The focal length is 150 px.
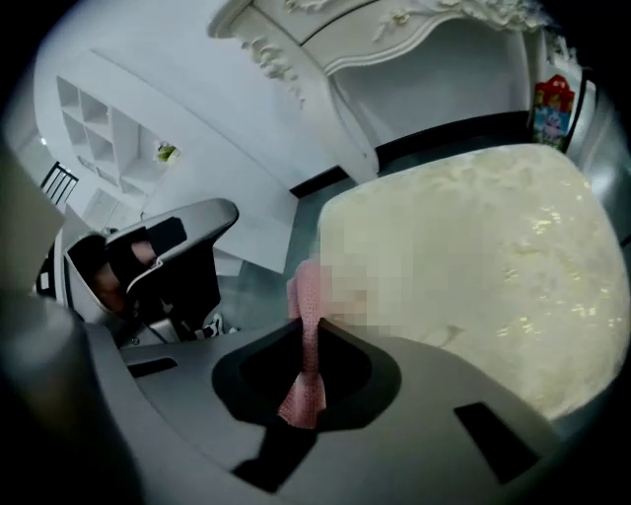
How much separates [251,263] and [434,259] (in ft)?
4.002

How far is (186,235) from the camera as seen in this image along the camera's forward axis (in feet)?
0.273

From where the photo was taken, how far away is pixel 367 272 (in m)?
0.118

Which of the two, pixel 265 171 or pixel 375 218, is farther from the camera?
pixel 265 171

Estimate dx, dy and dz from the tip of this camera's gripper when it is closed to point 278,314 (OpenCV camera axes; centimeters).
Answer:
(-19.4, 31.3, 66.1)

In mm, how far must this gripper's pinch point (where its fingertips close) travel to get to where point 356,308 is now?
41

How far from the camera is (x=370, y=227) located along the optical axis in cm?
13.3

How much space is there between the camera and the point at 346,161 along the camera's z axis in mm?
320

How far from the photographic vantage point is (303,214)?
37.66 inches

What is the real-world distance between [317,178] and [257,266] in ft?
2.483

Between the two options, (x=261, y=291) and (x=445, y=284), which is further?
(x=261, y=291)

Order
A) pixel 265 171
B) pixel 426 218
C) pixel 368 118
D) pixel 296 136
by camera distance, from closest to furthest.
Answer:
pixel 426 218 → pixel 368 118 → pixel 296 136 → pixel 265 171

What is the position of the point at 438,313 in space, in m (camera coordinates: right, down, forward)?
(0.079, 0.042, 0.075)

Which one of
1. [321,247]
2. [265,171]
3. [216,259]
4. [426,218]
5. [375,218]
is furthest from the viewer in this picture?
[216,259]

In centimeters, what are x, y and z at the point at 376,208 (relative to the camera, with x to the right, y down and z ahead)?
(5.9, -3.8, 13.6)

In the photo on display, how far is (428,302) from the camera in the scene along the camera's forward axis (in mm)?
82

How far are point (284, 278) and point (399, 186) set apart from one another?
795 mm

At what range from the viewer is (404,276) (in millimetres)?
98

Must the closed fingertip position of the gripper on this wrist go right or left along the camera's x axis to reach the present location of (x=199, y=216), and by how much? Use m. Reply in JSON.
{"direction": "left", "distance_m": 0.079}

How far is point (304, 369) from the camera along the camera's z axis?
0.303 feet

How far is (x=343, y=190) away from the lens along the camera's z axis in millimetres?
814

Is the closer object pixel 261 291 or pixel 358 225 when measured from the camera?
pixel 358 225

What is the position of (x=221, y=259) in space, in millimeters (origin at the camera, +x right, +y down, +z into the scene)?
(-776, 101, 1117)

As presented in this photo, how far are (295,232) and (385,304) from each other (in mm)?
866

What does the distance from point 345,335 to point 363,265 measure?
63 mm

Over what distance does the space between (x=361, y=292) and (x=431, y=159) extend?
0.798m

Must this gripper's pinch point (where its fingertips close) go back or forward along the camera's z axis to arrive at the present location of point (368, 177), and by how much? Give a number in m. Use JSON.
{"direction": "forward", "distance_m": 0.256}
